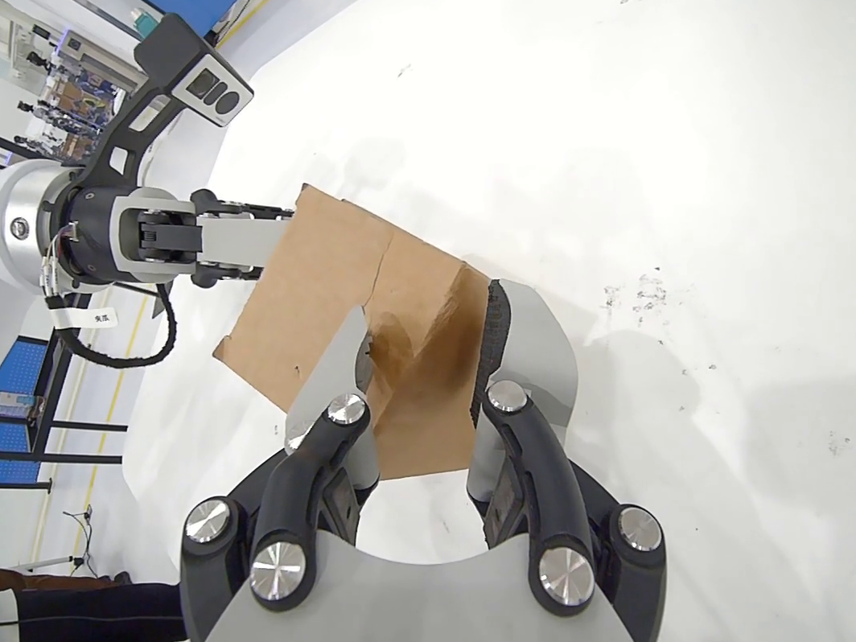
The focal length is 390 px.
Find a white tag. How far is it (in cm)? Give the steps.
Position in the image: (102, 317)
Edges: (52, 319), (117, 316)
Apparent span = √((117 − 52)² + (319 − 316)²) = 65 px
True span ≈ 3.1 cm
Distance from the camera = focal length × true span ÷ apparent span = 390 × 3.1 ÷ 65 = 18.6 cm
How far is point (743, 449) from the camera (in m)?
0.119
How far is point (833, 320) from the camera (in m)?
0.112
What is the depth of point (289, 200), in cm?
37.3
